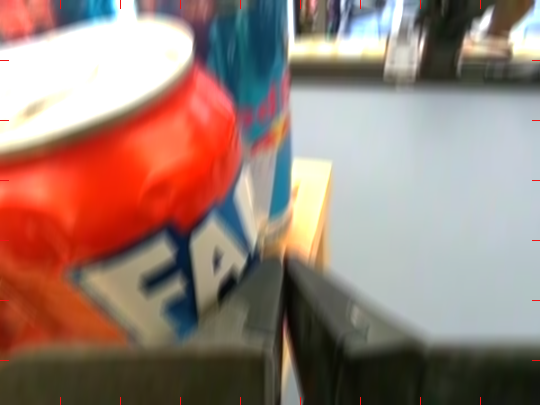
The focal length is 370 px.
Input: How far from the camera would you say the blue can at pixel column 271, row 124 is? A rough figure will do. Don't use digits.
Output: One hundred thirty-seven millimetres.
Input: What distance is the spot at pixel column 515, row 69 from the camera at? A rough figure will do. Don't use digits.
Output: Five hundred seventy-four millimetres.
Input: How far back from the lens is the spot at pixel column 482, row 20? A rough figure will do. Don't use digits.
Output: Five hundred sixteen millimetres.
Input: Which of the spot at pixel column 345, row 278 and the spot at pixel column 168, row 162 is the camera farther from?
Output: The spot at pixel column 345, row 278.
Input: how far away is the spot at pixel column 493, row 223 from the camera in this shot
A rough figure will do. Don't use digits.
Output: Three hundred ninety-eight millimetres.
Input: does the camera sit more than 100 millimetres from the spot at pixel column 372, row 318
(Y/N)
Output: N.
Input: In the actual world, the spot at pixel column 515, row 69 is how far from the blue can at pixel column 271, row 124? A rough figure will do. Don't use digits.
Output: Five hundred ninety-nine millimetres.
